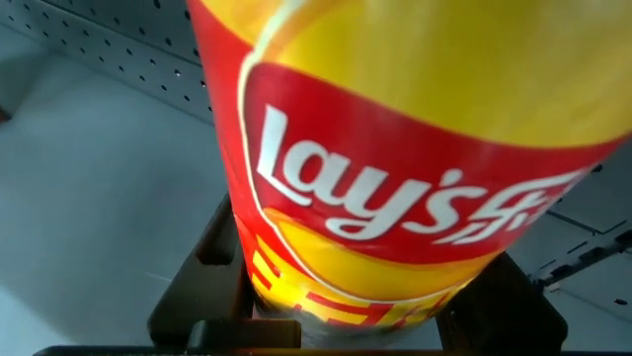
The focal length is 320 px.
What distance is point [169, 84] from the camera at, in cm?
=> about 25.8 centimeters
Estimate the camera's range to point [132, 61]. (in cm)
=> about 26.3 centimeters
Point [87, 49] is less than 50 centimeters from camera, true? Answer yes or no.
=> yes
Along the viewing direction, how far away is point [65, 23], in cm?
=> about 26.8 centimeters
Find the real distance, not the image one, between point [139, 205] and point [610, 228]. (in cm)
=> about 27.0 centimeters
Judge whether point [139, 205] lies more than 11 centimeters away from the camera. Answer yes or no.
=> yes
